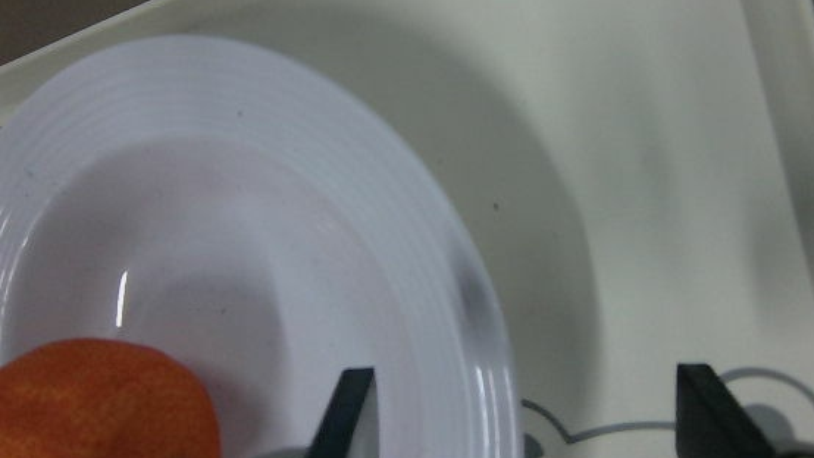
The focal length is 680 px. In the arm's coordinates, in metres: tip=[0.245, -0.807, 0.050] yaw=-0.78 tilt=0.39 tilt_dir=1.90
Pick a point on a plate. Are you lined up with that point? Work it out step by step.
Plate: at (210, 207)
Where the gripper would land: (563, 355)
Error right in the picture ~ -0.119 m
Error up in the picture ~ 0.044 m
Picture right, in the arm's axes = (cos(yaw), sin(yaw)) = (cos(-0.78), sin(-0.78)) = (0.711, -0.703)
Picture up, in the arm's axes = (-sin(yaw), cos(yaw)) = (0.703, 0.711)
Move = error right * picture right + error up * picture up = -0.119 * (0.711, -0.703) + 0.044 * (0.703, 0.711) = (-0.054, 0.115) m
New position = tip + move = (0.245, -0.807) + (-0.054, 0.115) = (0.191, -0.692) m
Distance to move = sqrt((-0.054)**2 + 0.115**2) = 0.127 m
Lined up (within 0.02 m)? 0.127 >= 0.02, so no
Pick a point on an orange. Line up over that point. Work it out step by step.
Orange: at (99, 414)
Where the gripper would land: (563, 355)
Error right in the picture ~ -0.120 m
Error up in the picture ~ -0.013 m
Picture right, in the arm's axes = (cos(yaw), sin(yaw)) = (cos(-0.78), sin(-0.78)) = (0.711, -0.703)
Picture up, in the arm's axes = (-sin(yaw), cos(yaw)) = (0.703, 0.711)
Move = error right * picture right + error up * picture up = -0.120 * (0.711, -0.703) + (-0.013) * (0.703, 0.711) = (-0.094, 0.075) m
New position = tip + move = (0.245, -0.807) + (-0.094, 0.075) = (0.151, -0.732) m
Distance to move = sqrt((-0.094)**2 + 0.075**2) = 0.120 m
Lined up to begin with (within 0.02 m)? 0.120 >= 0.02, so no
